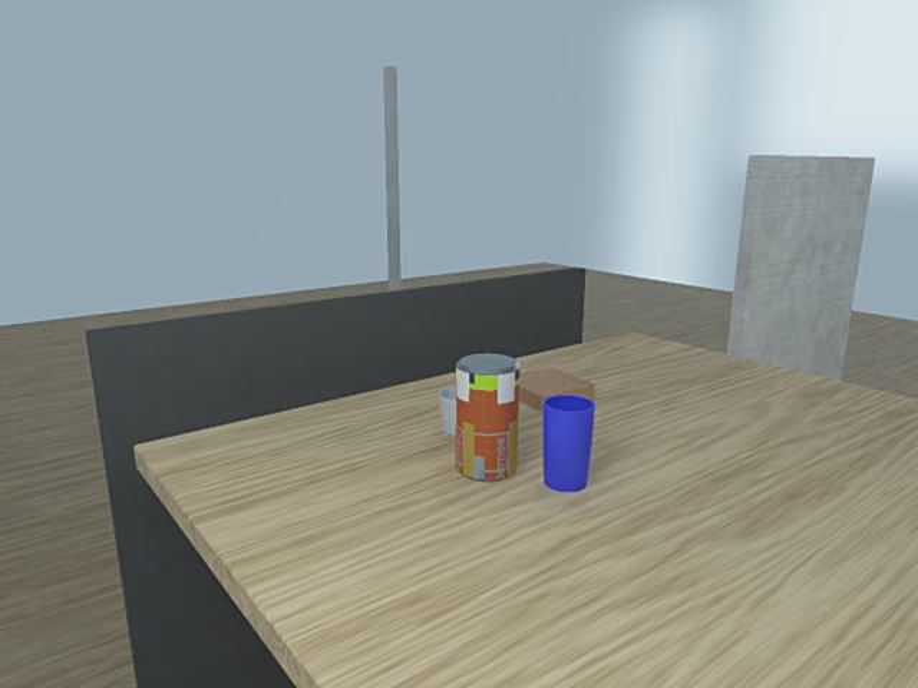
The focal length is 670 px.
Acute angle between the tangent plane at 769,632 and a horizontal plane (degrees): 0 deg
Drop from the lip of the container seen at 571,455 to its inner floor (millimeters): 84 millimeters
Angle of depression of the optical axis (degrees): 15 deg
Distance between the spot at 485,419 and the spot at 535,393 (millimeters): 240 millimeters
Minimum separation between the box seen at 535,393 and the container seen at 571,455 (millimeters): 184 millimeters
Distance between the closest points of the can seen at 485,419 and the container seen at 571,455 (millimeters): 27 millimeters
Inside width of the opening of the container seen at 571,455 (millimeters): 48 millimeters
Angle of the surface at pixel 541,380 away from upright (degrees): 90 deg
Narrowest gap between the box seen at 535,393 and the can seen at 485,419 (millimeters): 163 millimeters
